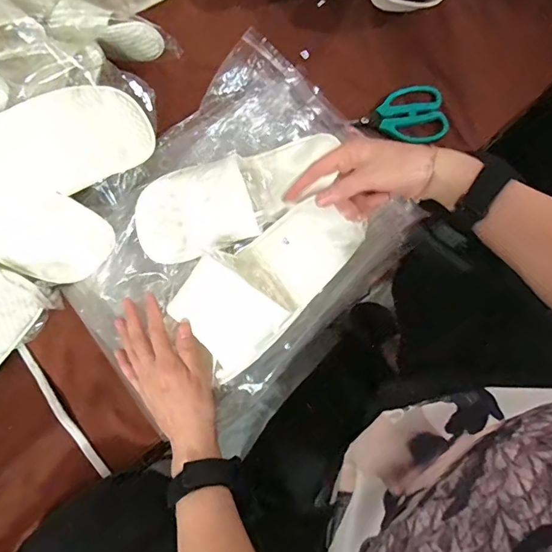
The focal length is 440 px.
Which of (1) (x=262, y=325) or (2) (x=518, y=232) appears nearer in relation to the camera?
(2) (x=518, y=232)

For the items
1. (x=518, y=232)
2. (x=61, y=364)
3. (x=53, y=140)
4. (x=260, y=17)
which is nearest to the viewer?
(x=518, y=232)

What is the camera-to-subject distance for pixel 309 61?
2.021 ft

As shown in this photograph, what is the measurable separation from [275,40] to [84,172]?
13.11 inches

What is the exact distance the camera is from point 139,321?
48.0 cm

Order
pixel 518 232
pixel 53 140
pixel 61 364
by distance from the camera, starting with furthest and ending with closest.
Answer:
pixel 61 364
pixel 53 140
pixel 518 232

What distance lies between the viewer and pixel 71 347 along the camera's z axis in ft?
1.662

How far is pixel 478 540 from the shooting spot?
241 mm

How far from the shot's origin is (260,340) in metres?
0.466

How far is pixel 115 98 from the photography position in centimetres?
47.6

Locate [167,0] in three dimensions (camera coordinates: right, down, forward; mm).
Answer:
(-166, -419, 650)

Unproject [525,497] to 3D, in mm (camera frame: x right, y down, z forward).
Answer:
(131, 117, 239)

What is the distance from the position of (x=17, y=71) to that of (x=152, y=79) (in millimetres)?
213

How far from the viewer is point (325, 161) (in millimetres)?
439

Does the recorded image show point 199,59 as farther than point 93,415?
Yes

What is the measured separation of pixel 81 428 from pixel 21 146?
0.302 metres

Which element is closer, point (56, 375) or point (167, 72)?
point (56, 375)

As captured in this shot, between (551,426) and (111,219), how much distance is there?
1.549ft

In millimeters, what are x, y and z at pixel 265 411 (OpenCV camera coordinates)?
(-31, 364, 1194)

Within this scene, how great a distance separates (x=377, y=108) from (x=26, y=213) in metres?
0.447

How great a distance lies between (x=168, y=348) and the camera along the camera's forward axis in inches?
18.04

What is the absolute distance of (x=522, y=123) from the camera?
0.820 metres

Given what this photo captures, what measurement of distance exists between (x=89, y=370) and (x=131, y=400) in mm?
60
